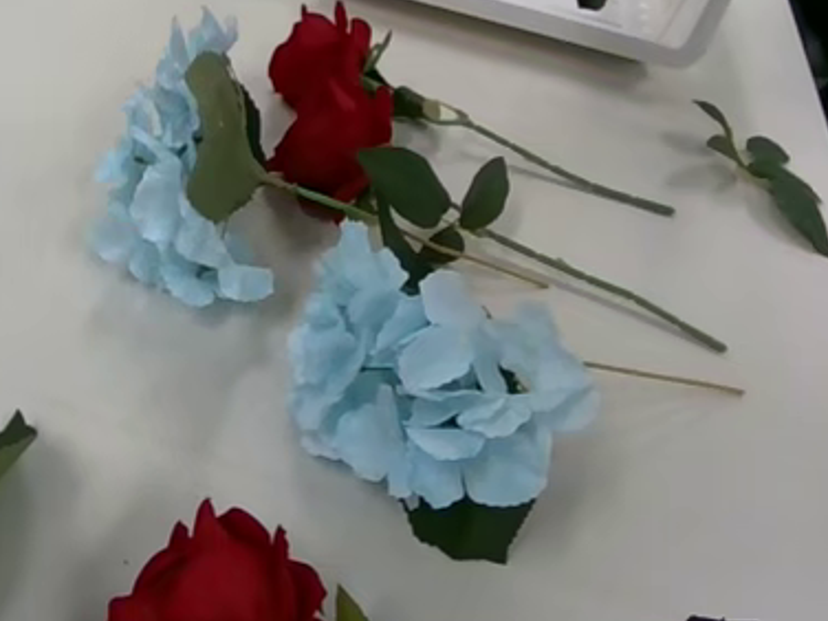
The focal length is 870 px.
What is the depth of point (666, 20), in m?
0.79
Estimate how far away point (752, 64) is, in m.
0.81
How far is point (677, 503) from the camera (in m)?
0.45
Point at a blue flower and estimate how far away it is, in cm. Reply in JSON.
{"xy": [439, 397], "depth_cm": 36.4}
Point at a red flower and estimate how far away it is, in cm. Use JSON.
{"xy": [225, 611], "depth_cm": 31.2}
